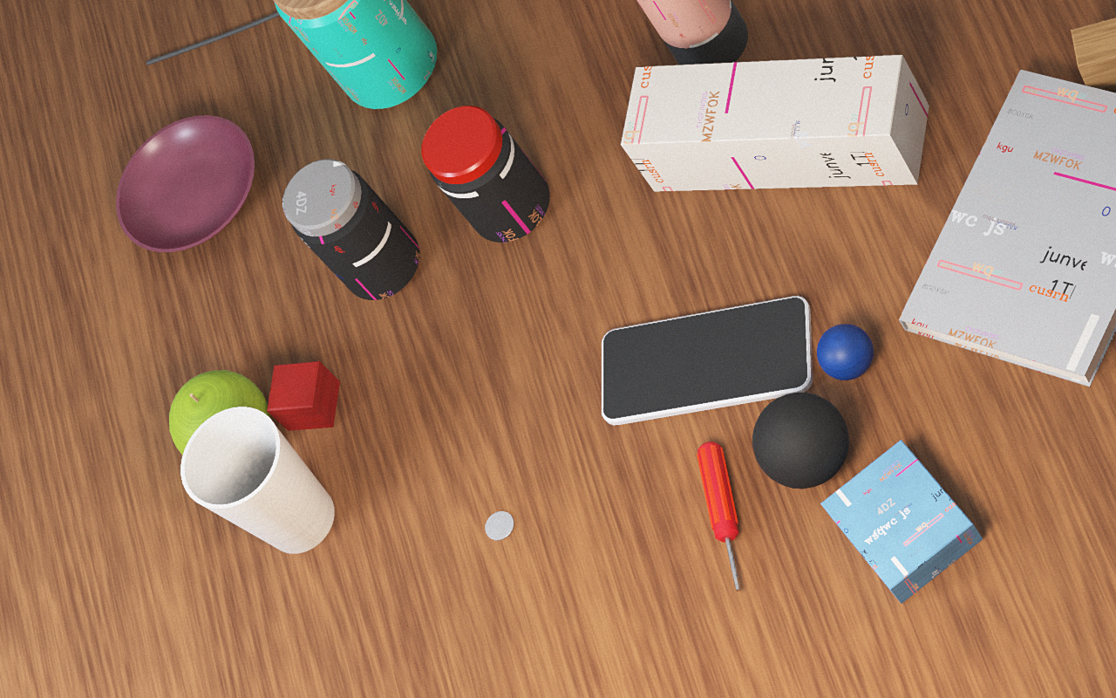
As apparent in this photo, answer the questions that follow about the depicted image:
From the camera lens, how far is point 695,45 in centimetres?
216.6

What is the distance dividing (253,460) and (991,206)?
1.873ft

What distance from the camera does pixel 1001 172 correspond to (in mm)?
2045

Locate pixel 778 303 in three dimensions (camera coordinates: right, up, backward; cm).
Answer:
(15.9, 3.3, -207.8)

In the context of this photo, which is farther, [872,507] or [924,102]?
[924,102]

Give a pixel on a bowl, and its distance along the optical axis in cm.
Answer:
[185, 183], 234.8 cm

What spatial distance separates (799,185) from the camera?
212.1cm

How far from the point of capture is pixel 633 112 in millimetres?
2121

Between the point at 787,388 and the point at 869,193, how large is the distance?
16.5 centimetres

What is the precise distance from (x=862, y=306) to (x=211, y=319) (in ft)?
1.766

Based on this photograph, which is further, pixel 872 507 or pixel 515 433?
pixel 515 433

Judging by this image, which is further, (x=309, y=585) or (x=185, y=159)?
(x=185, y=159)

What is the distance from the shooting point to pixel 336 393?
219.6cm

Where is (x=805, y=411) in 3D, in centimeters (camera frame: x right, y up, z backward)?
(16.8, -4.2, -196.6)

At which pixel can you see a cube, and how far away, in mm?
(303, 395), 2164 mm

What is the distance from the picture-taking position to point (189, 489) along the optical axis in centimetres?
207.0

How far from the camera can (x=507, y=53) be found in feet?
7.499

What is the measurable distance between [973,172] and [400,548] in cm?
49.7

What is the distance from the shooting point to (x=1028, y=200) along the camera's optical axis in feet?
6.649
